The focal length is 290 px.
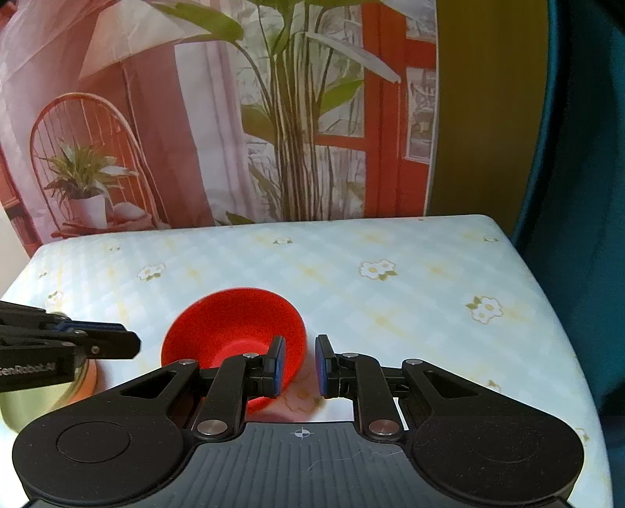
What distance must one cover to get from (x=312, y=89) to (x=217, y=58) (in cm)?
15.7

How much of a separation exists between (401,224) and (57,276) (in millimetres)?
625

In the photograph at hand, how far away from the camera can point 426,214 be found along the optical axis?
1.523ft

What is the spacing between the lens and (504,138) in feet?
1.17

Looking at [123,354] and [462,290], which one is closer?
[123,354]

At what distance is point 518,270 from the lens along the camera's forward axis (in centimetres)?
31.4

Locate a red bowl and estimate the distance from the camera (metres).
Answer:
(231,332), 0.272 metres

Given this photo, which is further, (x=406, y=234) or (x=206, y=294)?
(x=406, y=234)

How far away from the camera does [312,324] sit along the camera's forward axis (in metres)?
0.29

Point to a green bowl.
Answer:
[35,394]

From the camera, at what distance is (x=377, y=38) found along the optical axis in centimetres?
29.6

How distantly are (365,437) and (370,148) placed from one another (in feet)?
1.43

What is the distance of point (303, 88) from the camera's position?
36.3 centimetres

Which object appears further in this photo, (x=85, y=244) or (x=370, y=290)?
(x=85, y=244)

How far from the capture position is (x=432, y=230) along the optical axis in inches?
16.02

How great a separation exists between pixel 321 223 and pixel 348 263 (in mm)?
120

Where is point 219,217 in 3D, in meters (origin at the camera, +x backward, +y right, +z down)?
(-0.548, -0.152, -0.111)

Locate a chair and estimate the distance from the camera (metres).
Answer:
(92, 226), 0.595 metres

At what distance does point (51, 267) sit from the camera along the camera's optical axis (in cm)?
44.8

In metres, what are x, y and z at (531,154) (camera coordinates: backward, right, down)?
(-0.373, 0.431, -0.221)
